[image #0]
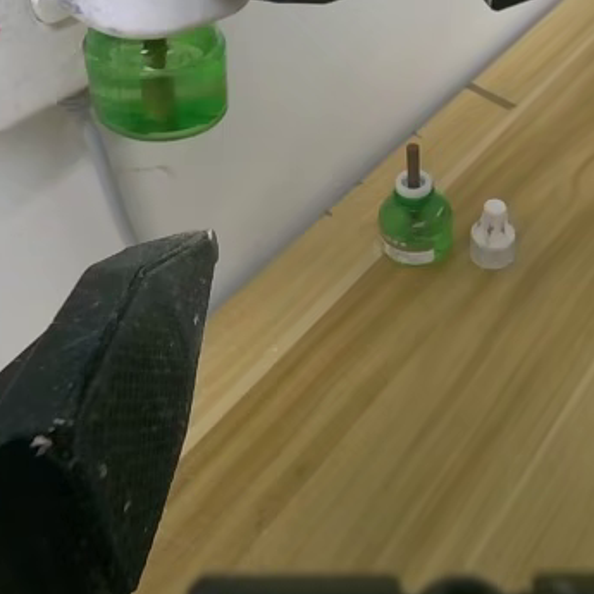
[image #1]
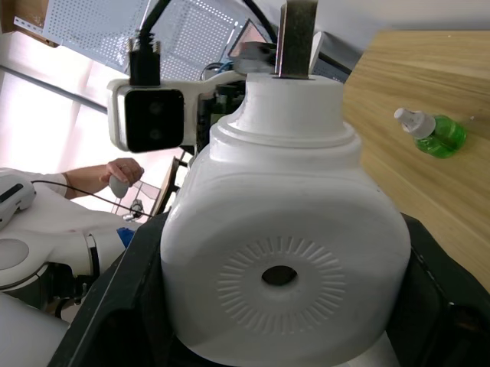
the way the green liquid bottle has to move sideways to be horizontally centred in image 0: right.
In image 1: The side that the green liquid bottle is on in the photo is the right.
